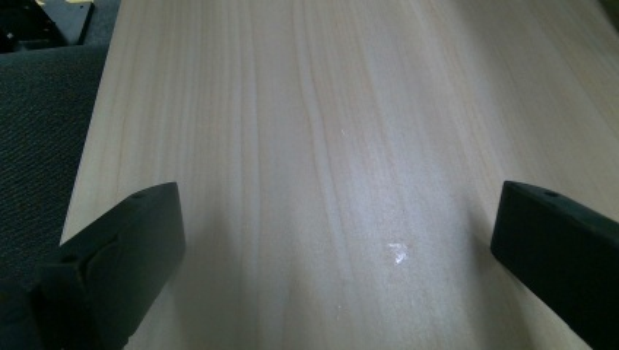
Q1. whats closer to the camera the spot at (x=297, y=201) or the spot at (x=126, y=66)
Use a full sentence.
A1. Out of the spot at (x=297, y=201) and the spot at (x=126, y=66), closest to the camera is the spot at (x=297, y=201).

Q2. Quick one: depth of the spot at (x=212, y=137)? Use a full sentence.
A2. From the viewpoint of this photo, the spot at (x=212, y=137) is 0.114 m away.

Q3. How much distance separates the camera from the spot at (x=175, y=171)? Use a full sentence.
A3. In this image, the depth of the spot at (x=175, y=171) is roughly 0.107 m.

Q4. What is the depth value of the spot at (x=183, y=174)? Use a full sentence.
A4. Looking through the camera, the spot at (x=183, y=174) is about 0.107 m away.

